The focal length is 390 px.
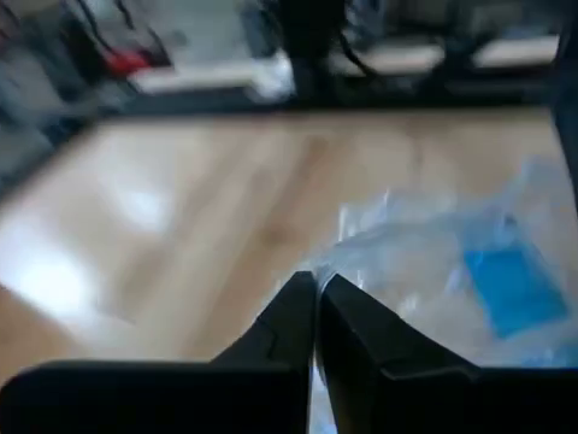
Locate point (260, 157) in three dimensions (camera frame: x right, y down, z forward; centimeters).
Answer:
(-3.3, -6.9, 45.1)

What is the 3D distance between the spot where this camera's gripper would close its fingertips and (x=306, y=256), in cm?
21.1

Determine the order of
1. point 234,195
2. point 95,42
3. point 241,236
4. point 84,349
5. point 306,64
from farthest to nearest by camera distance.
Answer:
1. point 95,42
2. point 306,64
3. point 234,195
4. point 241,236
5. point 84,349

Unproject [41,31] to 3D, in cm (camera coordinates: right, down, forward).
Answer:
(-205.2, -153.2, 313.2)

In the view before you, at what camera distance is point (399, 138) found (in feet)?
1.39

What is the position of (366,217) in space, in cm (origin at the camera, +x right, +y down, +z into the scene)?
(6.7, 0.1, 34.1)

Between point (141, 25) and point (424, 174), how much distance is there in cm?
455.6

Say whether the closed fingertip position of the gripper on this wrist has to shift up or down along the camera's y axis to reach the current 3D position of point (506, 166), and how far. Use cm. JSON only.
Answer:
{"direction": "up", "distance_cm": 6.5}

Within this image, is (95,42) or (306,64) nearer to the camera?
(306,64)

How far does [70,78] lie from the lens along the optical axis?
3378 millimetres

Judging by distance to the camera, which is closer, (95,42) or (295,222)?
(295,222)

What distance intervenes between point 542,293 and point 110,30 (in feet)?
15.45

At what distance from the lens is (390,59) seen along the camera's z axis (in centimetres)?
52.3

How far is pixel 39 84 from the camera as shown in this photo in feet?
11.08

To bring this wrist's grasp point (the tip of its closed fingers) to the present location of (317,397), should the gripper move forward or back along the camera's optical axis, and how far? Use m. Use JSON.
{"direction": "forward", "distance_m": 0.123}

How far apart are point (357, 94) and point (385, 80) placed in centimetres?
4.0

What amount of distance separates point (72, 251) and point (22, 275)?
52 millimetres

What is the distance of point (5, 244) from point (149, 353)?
0.27 meters

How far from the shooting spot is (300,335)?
6.7 cm

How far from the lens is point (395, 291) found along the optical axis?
277 mm

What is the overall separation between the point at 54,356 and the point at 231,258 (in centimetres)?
15.6

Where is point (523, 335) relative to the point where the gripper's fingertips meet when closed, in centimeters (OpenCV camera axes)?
(13.3, 5.0, 12.4)

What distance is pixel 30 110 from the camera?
3433 mm

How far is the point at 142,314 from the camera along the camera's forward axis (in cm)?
30.6

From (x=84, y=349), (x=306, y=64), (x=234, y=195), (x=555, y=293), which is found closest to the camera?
(x=555, y=293)

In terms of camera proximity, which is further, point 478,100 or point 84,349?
point 478,100

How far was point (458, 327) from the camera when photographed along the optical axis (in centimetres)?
24.8
